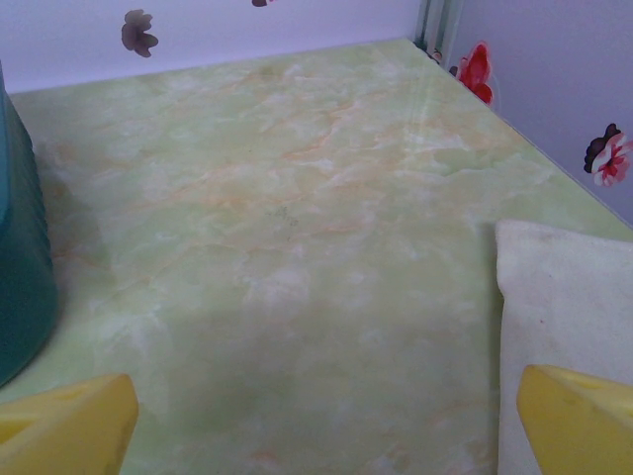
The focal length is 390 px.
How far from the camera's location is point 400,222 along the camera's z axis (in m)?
0.22

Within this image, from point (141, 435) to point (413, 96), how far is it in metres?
0.30

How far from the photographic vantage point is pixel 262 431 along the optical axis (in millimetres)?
149

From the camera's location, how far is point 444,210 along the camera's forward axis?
23.1cm

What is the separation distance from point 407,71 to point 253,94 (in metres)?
0.14

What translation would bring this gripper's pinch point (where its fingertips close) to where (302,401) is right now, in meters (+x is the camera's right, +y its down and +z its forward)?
(-0.009, 0.030, 0.064)

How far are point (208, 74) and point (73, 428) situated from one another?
0.34 m

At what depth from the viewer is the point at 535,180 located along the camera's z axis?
0.814 feet

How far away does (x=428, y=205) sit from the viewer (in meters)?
0.23

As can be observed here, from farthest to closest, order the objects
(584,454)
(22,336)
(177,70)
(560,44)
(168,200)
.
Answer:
1. (177,70)
2. (560,44)
3. (168,200)
4. (22,336)
5. (584,454)

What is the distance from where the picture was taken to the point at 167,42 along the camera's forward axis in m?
0.38

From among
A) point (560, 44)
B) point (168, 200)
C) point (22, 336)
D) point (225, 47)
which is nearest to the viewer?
point (22, 336)

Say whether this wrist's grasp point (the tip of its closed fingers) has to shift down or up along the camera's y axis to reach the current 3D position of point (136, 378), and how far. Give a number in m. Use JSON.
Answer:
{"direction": "down", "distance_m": 0.024}

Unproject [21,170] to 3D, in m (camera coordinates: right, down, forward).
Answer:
(-0.146, -0.033, 0.186)

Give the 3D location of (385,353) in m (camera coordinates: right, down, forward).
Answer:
(0.029, 0.051, 0.170)

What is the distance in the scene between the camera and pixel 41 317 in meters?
0.17

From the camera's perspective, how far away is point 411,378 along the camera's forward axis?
16.2 centimetres

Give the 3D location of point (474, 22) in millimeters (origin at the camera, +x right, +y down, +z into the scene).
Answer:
(161, -224, 396)

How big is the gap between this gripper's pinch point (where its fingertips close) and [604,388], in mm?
58

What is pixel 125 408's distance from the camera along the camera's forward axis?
0.298 ft

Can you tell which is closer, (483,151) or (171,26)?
(483,151)

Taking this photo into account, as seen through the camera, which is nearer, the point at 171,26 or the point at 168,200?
the point at 168,200

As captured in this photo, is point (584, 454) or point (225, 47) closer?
point (584, 454)

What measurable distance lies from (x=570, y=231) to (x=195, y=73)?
0.33 m

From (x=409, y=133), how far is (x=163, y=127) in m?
0.19

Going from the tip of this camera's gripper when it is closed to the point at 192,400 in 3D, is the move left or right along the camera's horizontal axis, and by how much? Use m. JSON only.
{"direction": "left", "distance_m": 0.054}

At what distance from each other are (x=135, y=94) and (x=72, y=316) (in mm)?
222
